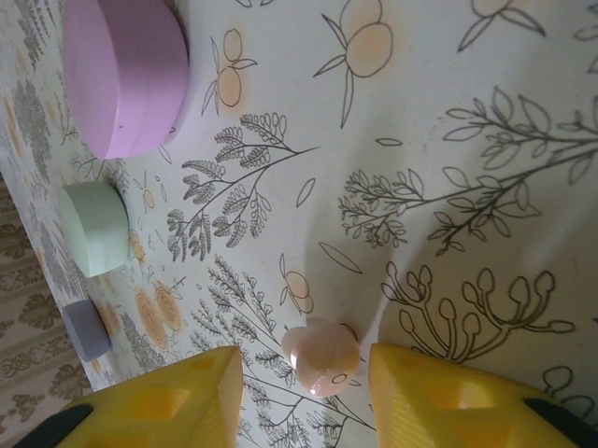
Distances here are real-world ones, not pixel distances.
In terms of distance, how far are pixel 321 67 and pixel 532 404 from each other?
0.07m

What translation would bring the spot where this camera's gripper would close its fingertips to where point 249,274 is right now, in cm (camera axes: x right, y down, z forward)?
(-1.9, -1.8, 3.3)

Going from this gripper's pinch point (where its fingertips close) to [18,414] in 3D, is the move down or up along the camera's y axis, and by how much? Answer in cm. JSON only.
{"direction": "down", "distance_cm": 28.9}

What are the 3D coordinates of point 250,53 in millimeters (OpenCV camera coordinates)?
(-13, -43, 93)

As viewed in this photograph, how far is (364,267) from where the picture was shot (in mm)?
87

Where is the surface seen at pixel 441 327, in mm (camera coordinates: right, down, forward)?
(30, 22, 77)

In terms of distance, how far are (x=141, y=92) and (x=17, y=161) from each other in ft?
1.51

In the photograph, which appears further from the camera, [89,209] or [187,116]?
[89,209]

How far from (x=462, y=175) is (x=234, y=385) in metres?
0.07

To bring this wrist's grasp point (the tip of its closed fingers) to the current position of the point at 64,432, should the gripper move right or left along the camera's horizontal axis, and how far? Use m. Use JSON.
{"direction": "left", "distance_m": 0.039}

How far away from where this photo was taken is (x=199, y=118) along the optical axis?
119mm

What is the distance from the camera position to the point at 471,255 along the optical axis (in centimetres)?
6.7

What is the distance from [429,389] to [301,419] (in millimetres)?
76

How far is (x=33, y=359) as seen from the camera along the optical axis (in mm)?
643

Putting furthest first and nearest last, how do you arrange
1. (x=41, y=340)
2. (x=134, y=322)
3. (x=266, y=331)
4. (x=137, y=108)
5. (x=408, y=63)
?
(x=41, y=340) > (x=134, y=322) > (x=266, y=331) > (x=137, y=108) > (x=408, y=63)

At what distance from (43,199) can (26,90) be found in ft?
0.46

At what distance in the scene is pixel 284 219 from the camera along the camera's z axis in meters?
0.10

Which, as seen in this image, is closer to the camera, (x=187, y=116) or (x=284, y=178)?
(x=284, y=178)

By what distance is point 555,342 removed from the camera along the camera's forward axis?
0.06 metres

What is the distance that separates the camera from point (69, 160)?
0.26 metres

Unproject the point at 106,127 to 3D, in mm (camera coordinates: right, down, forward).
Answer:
(-60, -30, 112)

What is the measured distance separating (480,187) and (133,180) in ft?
0.54

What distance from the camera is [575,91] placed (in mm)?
49

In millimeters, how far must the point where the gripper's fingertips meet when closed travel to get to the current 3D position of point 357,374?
18

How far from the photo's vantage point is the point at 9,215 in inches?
26.73

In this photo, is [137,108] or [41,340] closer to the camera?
[137,108]

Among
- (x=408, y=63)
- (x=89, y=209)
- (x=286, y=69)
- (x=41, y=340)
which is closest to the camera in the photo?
(x=408, y=63)
